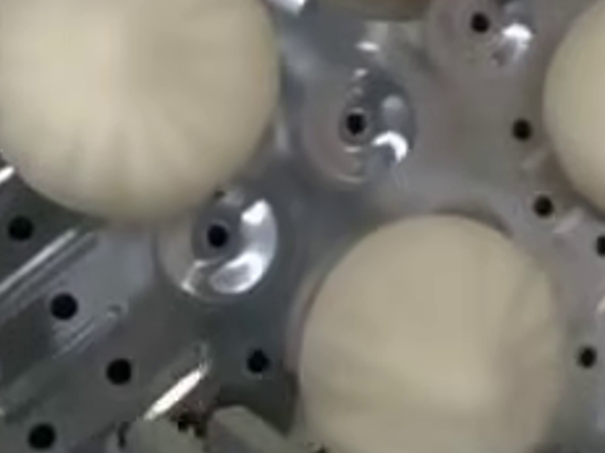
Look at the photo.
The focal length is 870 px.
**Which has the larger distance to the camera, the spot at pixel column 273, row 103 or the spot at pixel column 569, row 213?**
spot at pixel column 569, row 213

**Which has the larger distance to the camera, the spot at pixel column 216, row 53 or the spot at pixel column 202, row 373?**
spot at pixel column 202, row 373

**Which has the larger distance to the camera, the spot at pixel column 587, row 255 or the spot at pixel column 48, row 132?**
spot at pixel column 587, row 255

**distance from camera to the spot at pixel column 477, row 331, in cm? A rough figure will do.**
22

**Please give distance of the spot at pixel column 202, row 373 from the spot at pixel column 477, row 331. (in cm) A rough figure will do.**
8

